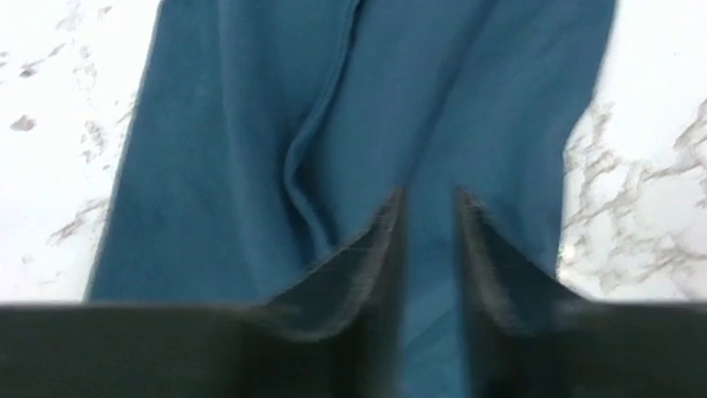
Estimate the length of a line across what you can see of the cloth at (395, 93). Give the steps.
Actual size ≈ 19.1 cm
Endpoints: (154, 39), (567, 132)
Apparent size = √((567 - 154)² + (132 - 39)²) = 423 px
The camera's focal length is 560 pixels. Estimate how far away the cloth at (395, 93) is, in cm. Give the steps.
Distance from the camera = focal length · actual size / apparent size = 560 · 19.1 / 423 = 25.3 cm
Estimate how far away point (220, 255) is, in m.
0.233
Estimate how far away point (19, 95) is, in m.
0.260
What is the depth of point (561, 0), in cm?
24.7
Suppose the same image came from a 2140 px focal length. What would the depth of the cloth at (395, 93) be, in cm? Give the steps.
Distance from the camera = focal length · actual size / apparent size = 2140 · 19.1 / 423 = 96.6 cm
